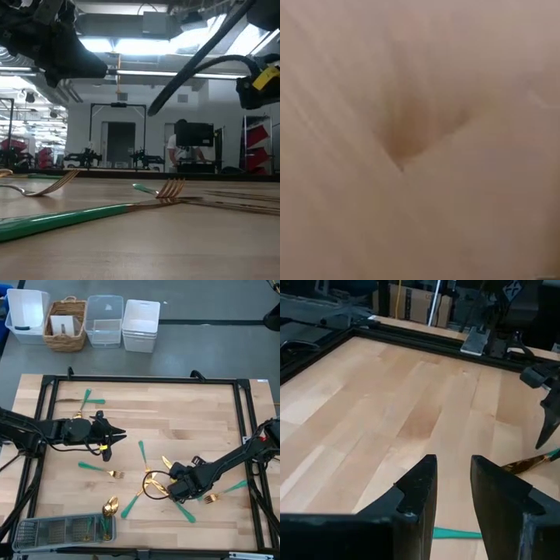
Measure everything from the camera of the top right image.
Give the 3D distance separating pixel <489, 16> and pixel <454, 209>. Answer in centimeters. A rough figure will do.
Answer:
3cm
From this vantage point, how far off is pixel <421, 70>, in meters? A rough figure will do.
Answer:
0.11m
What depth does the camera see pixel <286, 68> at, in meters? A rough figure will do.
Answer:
0.11m
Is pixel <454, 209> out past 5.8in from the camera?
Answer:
no
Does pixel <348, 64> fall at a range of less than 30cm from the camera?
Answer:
yes
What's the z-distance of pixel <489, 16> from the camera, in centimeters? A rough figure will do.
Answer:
11cm
